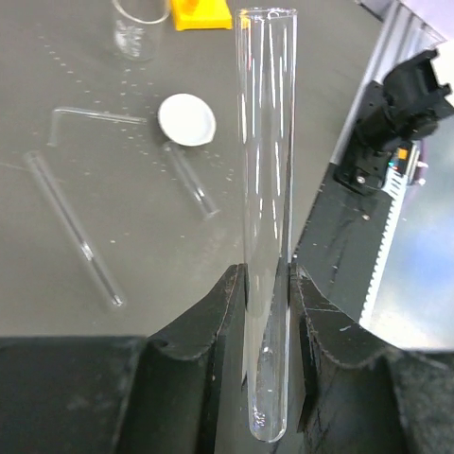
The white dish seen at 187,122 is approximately 6.6 cm in width.
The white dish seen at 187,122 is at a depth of 43.4 cm.
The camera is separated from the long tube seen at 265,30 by 10.3 cm.
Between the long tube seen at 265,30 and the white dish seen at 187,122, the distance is 35.0 cm.
